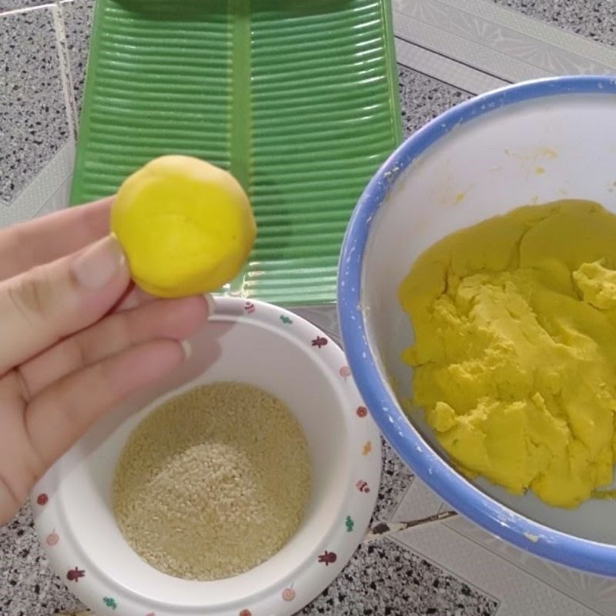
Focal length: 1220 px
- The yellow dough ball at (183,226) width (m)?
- 0.040 m
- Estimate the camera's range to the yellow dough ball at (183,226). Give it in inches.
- About 13.1 in.
